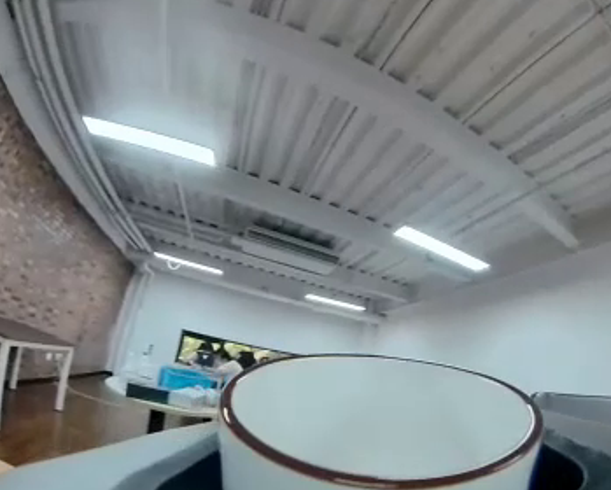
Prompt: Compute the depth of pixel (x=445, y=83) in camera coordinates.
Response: 153.6 cm from the camera.

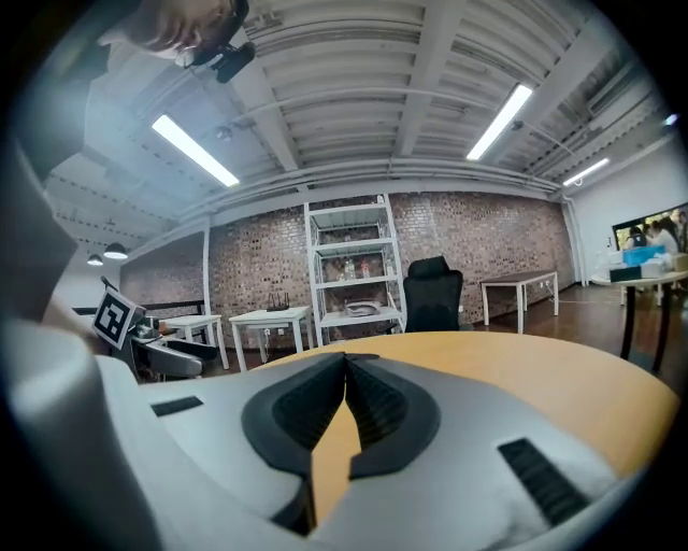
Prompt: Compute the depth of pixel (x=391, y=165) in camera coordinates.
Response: 202.2 cm from the camera.

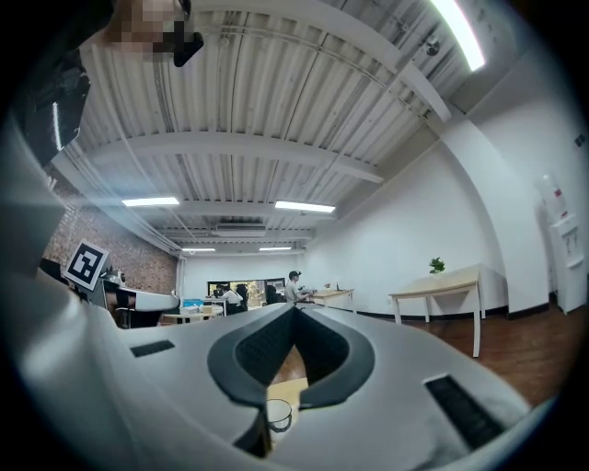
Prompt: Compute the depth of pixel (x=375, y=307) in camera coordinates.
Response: 263.0 cm from the camera.

